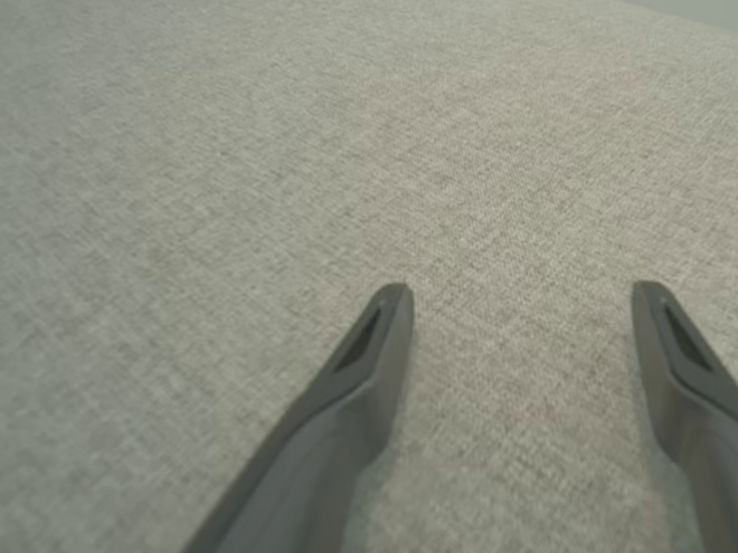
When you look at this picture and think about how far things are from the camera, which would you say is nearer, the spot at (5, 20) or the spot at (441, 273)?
spot at (441, 273)
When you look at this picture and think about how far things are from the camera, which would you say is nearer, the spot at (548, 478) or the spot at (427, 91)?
spot at (548, 478)
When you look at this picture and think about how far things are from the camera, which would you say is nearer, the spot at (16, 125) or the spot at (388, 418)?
spot at (388, 418)
